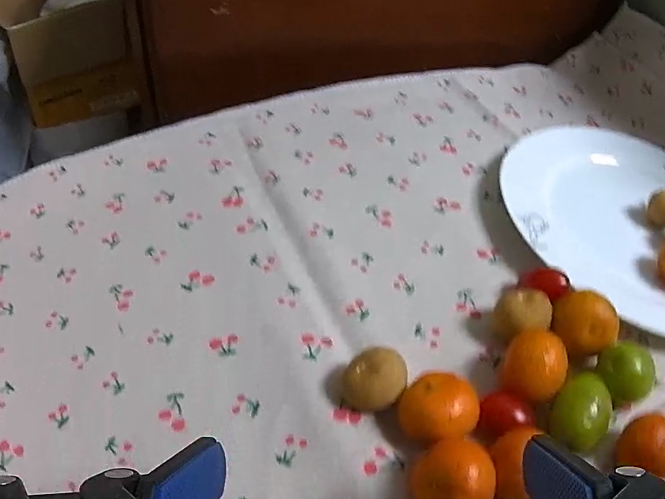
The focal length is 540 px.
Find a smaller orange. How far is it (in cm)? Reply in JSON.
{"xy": [532, 371], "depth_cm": 22.1}
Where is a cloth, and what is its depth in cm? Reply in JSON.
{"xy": [140, 296], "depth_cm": 25.9}
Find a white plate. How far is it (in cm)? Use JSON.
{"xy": [576, 188], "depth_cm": 34.0}
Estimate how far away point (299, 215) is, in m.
0.303
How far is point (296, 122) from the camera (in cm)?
36.4
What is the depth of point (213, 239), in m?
0.287
